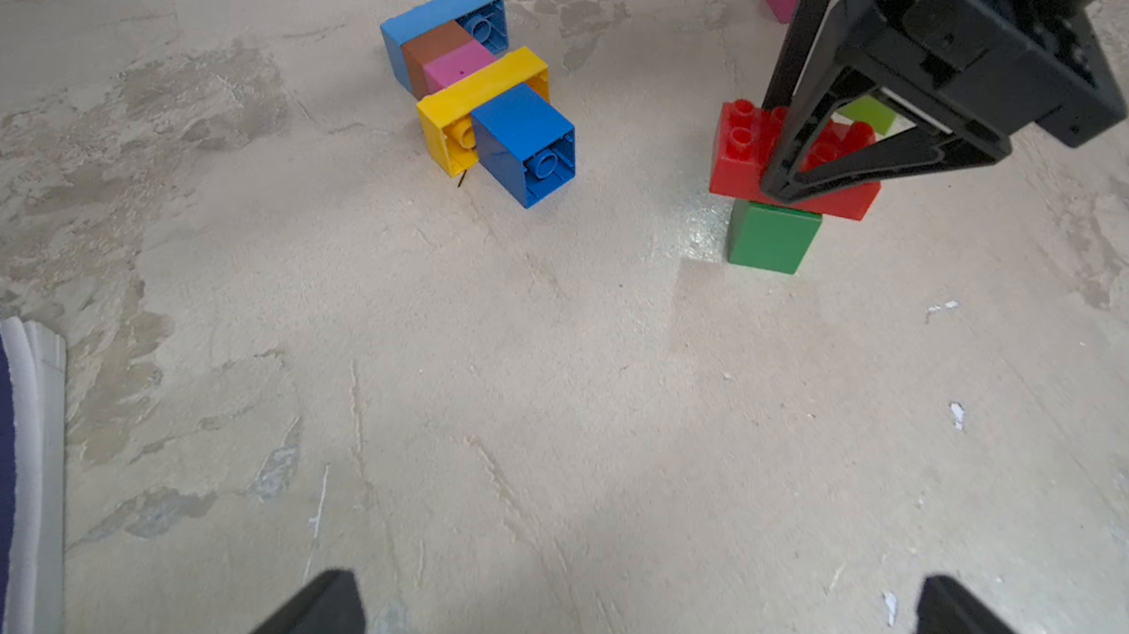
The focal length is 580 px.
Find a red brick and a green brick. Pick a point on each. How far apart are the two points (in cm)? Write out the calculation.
Red brick: pixel (738, 142), depth ~ 22.6 cm
Green brick: pixel (772, 236), depth ~ 24.6 cm
Offset across the image ~ 3.8 cm
Depth offset = 24.6 - 22.6 = 2.0 cm
Straight-line distance = sqrt(offset across the image**2 + depth offset**2) = sqrt(3.8**2 + 2.0**2) = 4.3 cm
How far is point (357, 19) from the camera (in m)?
0.329
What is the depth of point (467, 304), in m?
0.241
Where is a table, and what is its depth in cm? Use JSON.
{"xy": [652, 417], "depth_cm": 22.2}
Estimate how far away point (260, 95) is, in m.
0.294
